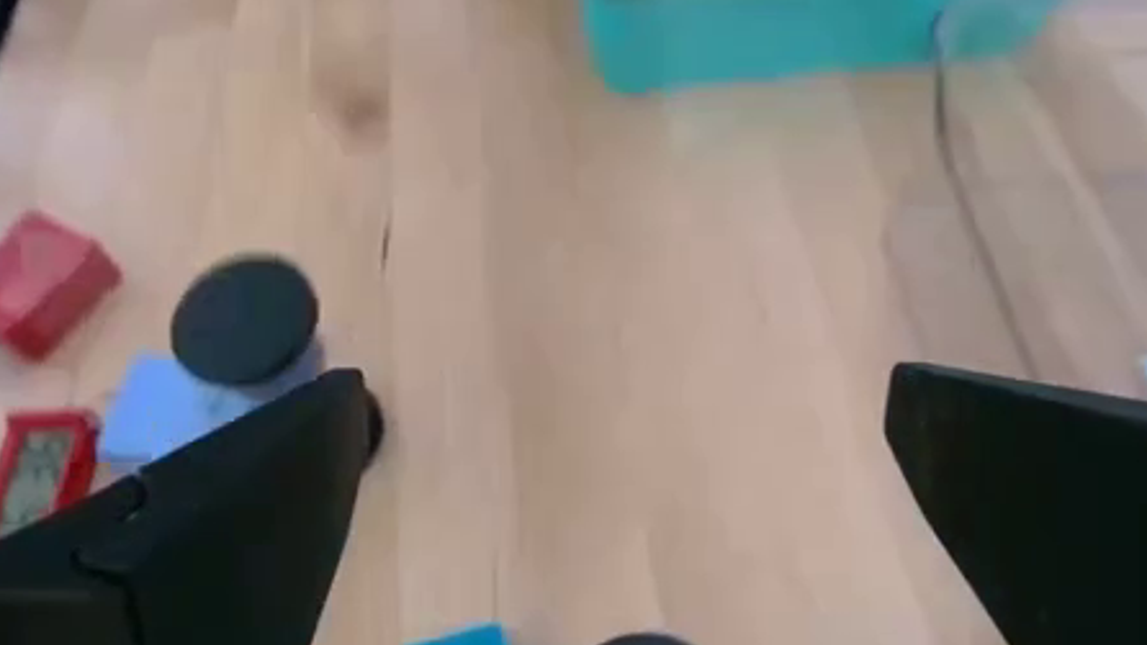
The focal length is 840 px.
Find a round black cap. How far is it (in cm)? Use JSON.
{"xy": [245, 314], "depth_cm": 26.5}
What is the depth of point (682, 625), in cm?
29.9
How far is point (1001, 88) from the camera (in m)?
0.432
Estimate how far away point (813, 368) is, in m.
0.351
